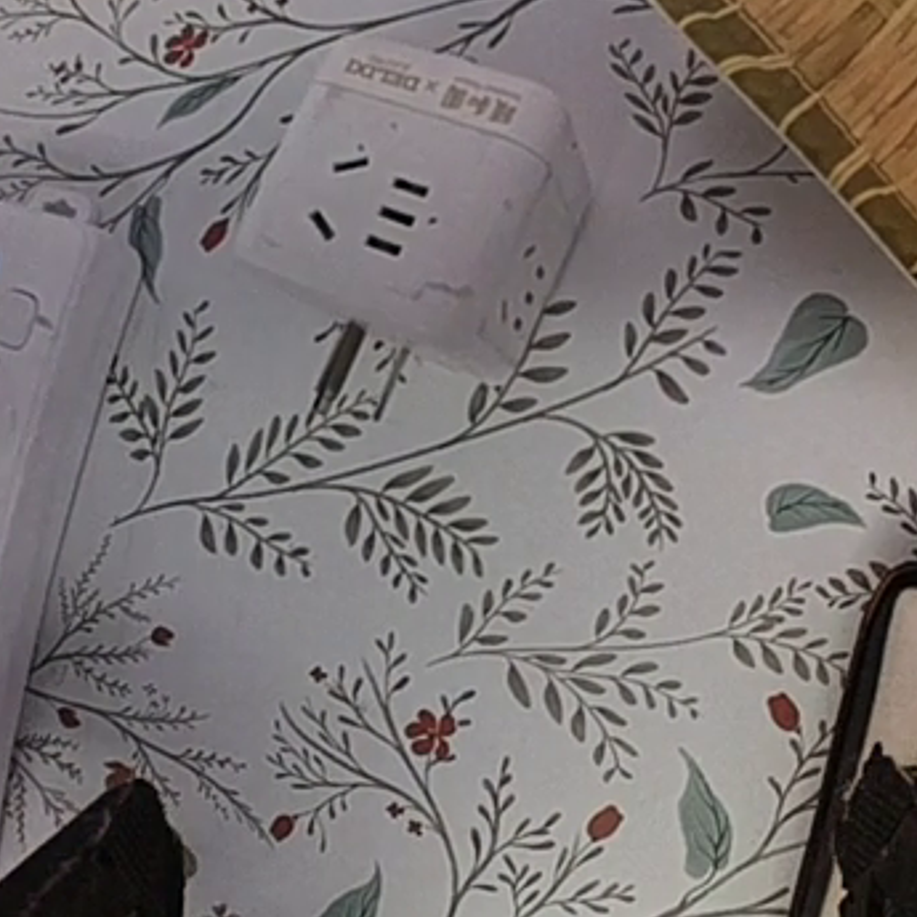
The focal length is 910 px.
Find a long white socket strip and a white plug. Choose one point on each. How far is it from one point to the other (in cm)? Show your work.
Long white socket strip: at (9, 320), depth ≈ 22.5 cm
White plug: at (418, 208), depth ≈ 17.3 cm
Offset across the image ≈ 12.0 cm
Depth offset = 22.5 - 17.3 = 5.2 cm
Straight-line distance = √(offset across the image² + depth offset²) = √(12.0² + 5.2²) = 13.1 cm
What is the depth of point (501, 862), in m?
0.20
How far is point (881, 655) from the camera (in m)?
0.17
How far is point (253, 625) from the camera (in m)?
0.23
